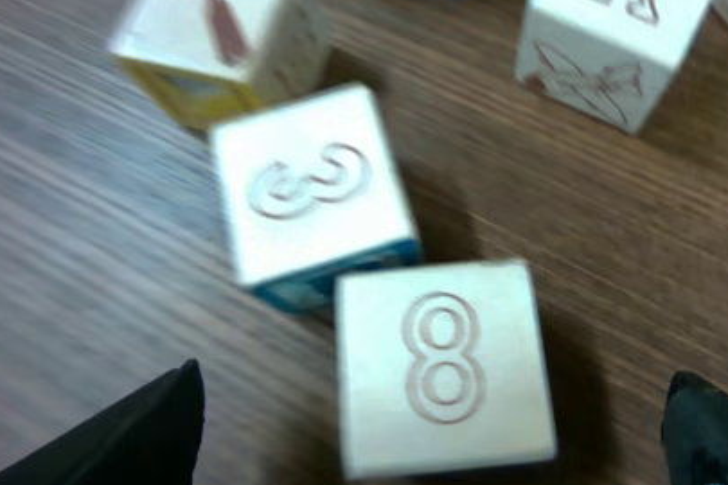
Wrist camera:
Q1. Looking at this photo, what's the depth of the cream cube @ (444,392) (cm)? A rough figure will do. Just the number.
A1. 9

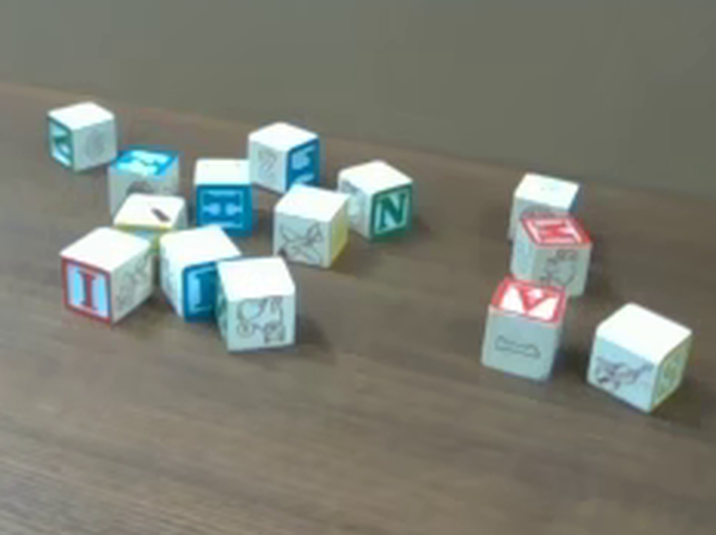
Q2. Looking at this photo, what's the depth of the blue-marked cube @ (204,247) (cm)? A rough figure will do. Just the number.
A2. 47

